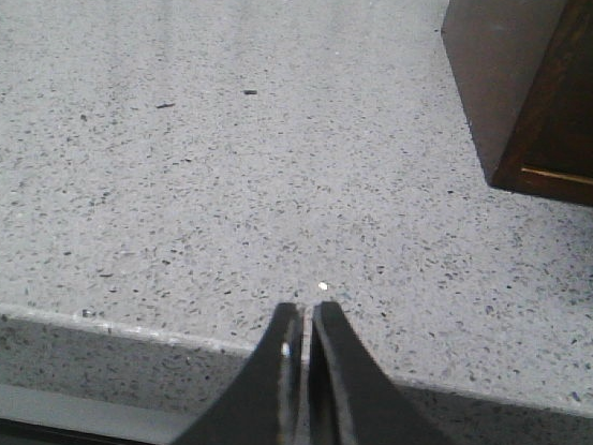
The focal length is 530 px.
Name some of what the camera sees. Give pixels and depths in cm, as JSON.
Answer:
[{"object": "speckled grey stone countertop", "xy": [204, 168], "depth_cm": 24.4}, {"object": "dark brown glossy wooden drawer", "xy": [567, 73], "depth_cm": 22.2}]

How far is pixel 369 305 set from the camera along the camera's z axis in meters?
0.192

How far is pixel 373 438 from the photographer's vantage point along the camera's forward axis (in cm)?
6.8

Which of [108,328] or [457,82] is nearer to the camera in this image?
[108,328]

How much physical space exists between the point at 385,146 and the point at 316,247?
96 mm

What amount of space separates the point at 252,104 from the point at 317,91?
0.159ft

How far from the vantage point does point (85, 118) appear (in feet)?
0.868

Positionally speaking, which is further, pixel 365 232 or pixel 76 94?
pixel 76 94

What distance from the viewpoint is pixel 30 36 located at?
1.088 feet

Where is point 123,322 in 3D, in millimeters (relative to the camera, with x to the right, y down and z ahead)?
(-55, 31, 173)

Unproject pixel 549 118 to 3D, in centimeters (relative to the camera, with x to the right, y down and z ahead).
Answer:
(11.5, -4.7, 23.7)

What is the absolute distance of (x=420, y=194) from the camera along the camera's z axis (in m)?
0.252

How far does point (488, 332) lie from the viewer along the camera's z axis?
18.9cm

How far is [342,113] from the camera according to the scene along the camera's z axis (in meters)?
0.309

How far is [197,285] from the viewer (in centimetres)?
18.9

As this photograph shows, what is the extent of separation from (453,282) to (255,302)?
7.8cm

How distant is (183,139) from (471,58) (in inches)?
7.86

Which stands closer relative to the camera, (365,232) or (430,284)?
(430,284)
